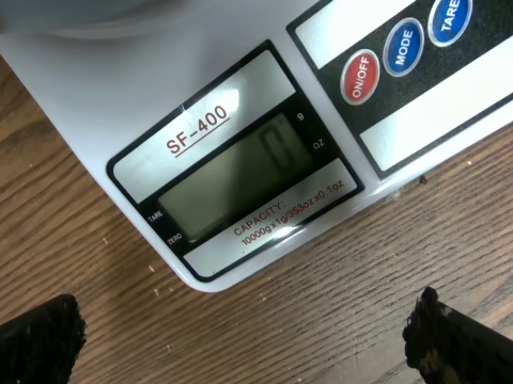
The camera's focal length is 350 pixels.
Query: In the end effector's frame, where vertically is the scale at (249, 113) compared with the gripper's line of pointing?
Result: Jog 0.047 m up.
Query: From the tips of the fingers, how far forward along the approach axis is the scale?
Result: The scale is 0.038 m ahead.
